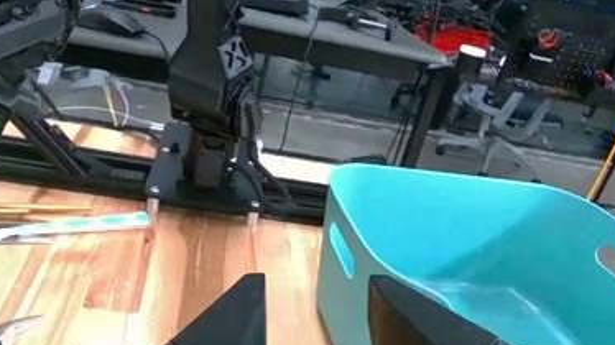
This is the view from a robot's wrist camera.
If I drew a straight line from pixel x=480, y=143 to pixel x=240, y=204, how long would it be (feet)? Roughly is fine. Tell me briefly.
Answer: 11 ft
Depth check: is pixel x=517, y=25 in front of pixel x=240, y=204 from the camera's point of view? True or false?
Answer: false
Find the distance between pixel x=480, y=143 and the camera. (in feet) Roughly is fine. Tell me briefly.
Answer: 12 ft from the camera.
What depth would a depth sensor at the camera report for pixel x=607, y=46 (feet)? Roughly is fine. Tell me briefly.
Answer: Somewhere near 7 ft.
how far away is pixel x=553, y=79 from the camera in this shot
(in feet) Roughly is fine. Tell me briefly.
Answer: 7 ft.
Which has the lower depth value, pixel x=602, y=122 or pixel x=41, y=309? Tell me briefly.
Answer: Pretty sure it's pixel x=41, y=309.
